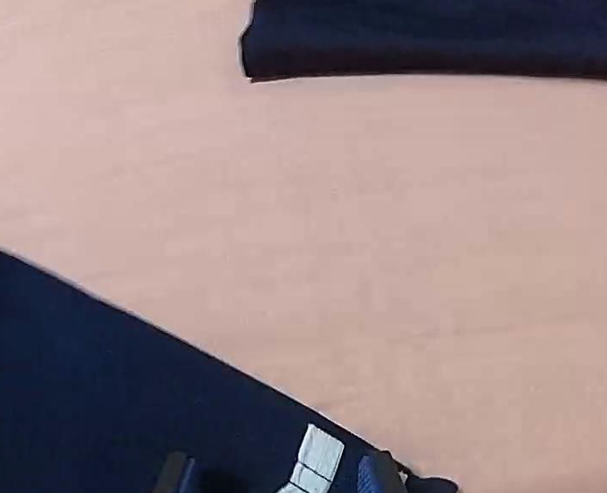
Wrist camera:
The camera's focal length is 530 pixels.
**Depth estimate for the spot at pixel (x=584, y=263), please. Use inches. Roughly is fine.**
6in

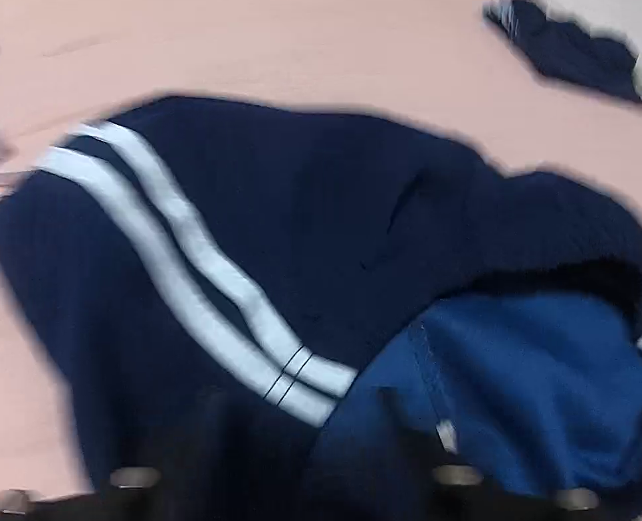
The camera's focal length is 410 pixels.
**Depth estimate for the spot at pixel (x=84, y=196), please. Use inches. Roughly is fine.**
5in

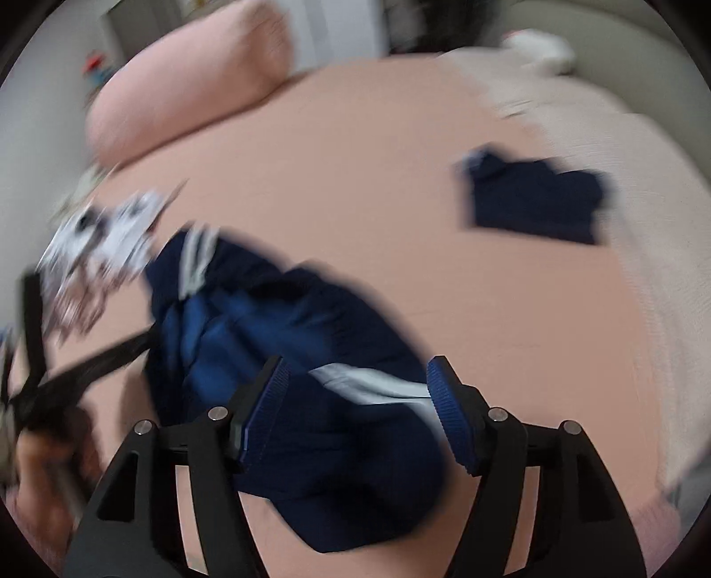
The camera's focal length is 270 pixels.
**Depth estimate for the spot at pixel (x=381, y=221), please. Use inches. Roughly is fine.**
11in

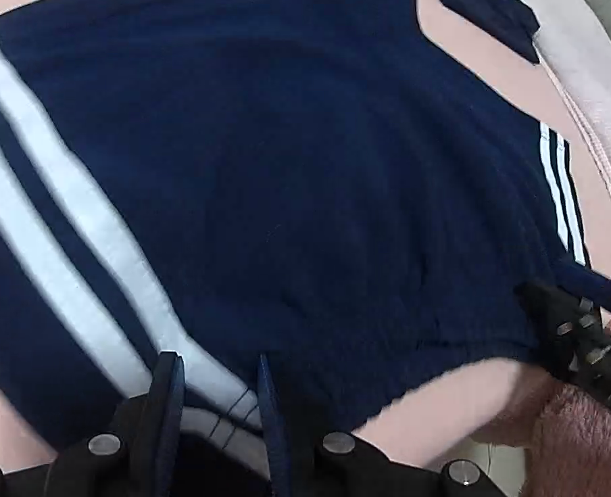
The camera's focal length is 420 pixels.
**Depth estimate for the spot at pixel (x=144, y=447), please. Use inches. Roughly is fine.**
3in

